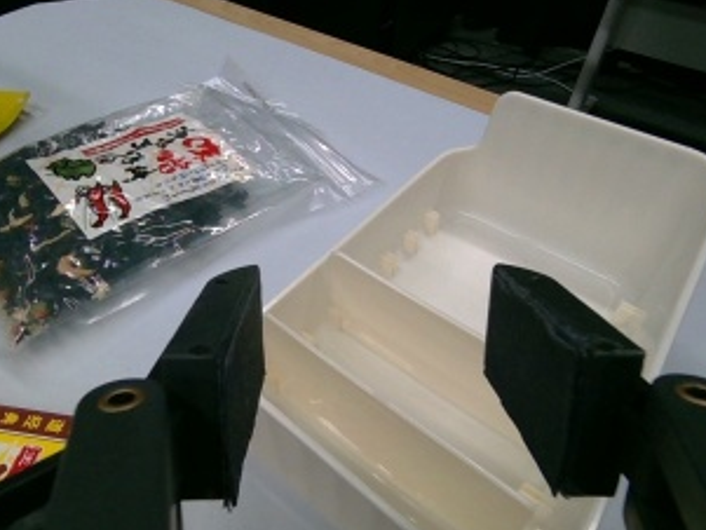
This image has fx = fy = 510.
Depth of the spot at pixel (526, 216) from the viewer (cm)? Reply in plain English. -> It's about 32.5 cm away.
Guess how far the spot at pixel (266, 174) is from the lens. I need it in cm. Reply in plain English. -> It's roughly 36.7 cm from the lens.
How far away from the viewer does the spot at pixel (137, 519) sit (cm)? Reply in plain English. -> That's 4.7 cm.
